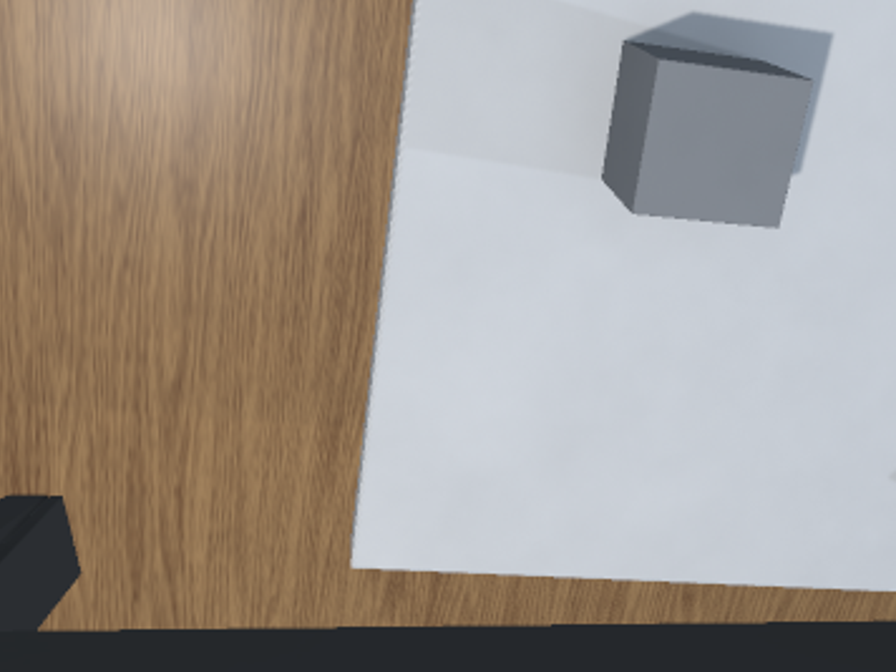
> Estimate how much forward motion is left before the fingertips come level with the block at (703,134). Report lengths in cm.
28.4cm
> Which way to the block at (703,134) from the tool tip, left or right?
right
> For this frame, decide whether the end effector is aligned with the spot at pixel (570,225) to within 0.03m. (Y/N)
N
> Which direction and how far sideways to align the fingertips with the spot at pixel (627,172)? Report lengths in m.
0.032m right
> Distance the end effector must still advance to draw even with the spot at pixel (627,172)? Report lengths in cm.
29.5cm
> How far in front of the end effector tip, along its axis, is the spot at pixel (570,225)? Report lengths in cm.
33.4cm
